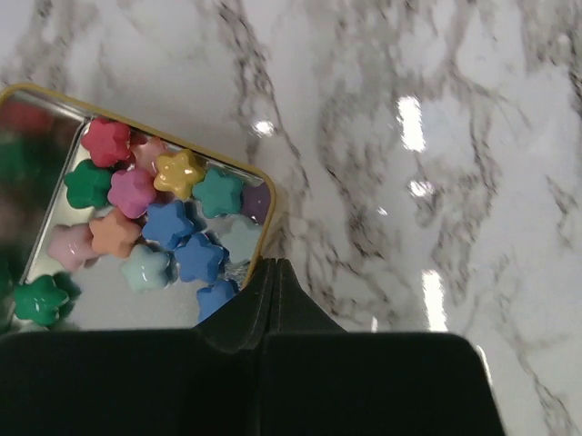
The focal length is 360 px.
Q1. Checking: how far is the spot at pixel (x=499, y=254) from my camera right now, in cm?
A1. About 17.1 cm

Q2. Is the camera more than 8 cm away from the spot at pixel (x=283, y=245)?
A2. Yes

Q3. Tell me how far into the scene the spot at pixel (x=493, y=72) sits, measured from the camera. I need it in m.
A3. About 0.170 m

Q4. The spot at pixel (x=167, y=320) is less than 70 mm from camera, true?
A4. No

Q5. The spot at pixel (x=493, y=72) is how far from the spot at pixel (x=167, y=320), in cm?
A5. About 20.1 cm

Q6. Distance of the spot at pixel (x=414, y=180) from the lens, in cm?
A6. About 17.3 cm

